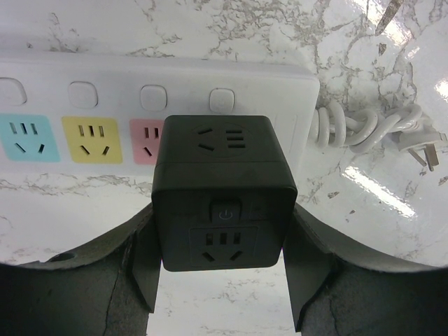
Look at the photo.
**Along the camera's left-right direction, which way would the black cube adapter plug have to move to get closer to the white power strip: left or right?**
Left.

**After turning the image 90 degrees counterclockwise, is the white power strip below or above the black cube adapter plug?**
Below.

**In standard image coordinates, where y grows downward, which of the white power strip or the black cube adapter plug has the smaller y value?**
The white power strip.

**Trimming the image upward from its lower edge, which of the white power strip or the black cube adapter plug is the first to be trimmed off?**
The black cube adapter plug.

